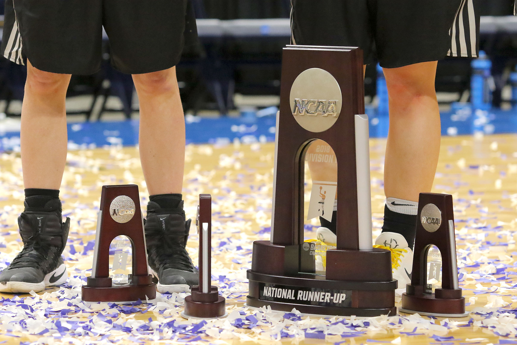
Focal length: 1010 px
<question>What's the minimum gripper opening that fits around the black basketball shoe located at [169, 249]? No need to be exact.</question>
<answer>0.1 meters</answer>
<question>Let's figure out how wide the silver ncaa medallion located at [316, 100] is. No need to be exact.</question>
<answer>0.1 meters</answer>
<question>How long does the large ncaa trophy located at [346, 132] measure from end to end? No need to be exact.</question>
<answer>0.6 meters</answer>
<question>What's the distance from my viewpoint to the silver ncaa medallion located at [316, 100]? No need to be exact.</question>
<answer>2.1 meters</answer>
